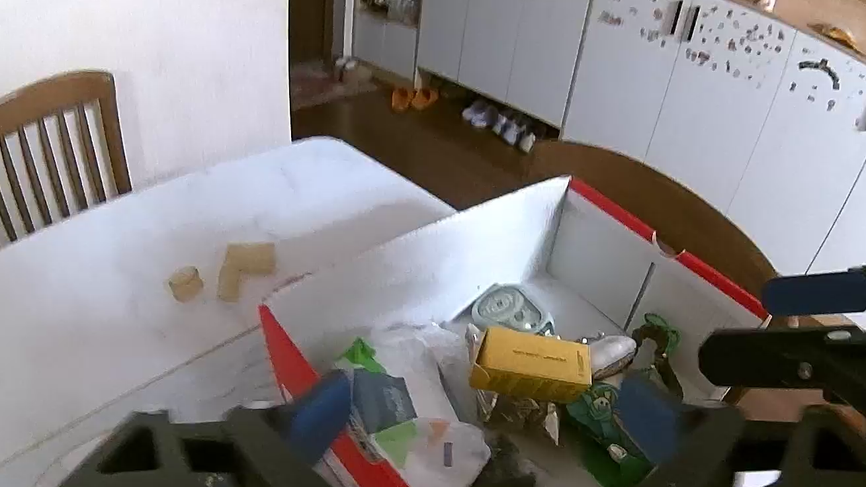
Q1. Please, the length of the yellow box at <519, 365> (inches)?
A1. About 2.9 inches.

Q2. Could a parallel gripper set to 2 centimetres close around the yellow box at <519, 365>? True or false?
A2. False.

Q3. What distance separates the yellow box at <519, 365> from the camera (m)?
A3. About 0.298 metres.

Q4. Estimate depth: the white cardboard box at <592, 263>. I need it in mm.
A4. About 440 millimetres.

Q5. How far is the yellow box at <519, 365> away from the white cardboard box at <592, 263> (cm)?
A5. About 17.2 centimetres.

